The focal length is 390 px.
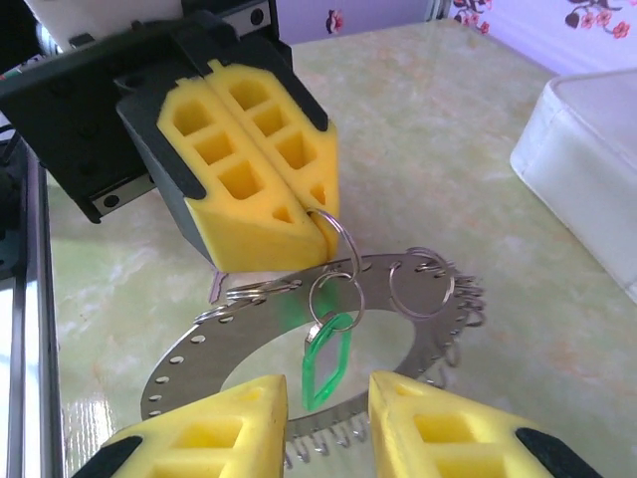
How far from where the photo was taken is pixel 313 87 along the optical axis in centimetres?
54.7

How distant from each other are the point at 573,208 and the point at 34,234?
512 mm

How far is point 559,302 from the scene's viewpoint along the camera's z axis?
33.1 cm

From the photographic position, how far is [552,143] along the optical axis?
14.95 inches

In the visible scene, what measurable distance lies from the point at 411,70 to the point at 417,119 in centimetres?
13.4

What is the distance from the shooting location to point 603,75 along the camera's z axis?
409mm

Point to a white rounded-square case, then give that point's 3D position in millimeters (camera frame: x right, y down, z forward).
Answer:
(587,149), at (239, -81, 345)

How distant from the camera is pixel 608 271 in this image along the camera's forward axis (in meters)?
0.35

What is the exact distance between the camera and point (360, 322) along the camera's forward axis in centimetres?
31.0

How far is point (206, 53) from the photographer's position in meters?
0.12

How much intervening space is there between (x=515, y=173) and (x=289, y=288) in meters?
0.41

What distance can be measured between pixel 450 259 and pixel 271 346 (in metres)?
0.18

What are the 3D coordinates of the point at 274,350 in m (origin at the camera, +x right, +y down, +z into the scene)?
(-0.036, 0.083, 0.293)

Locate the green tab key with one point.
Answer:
[323,358]

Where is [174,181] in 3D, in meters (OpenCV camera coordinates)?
(-0.039, -0.015, 0.102)

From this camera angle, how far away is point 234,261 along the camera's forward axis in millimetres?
116

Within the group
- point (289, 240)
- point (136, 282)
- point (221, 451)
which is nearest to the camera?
point (221, 451)

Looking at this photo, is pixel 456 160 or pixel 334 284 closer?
pixel 334 284

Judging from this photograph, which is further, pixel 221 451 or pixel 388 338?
pixel 388 338

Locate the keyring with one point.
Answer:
[199, 344]
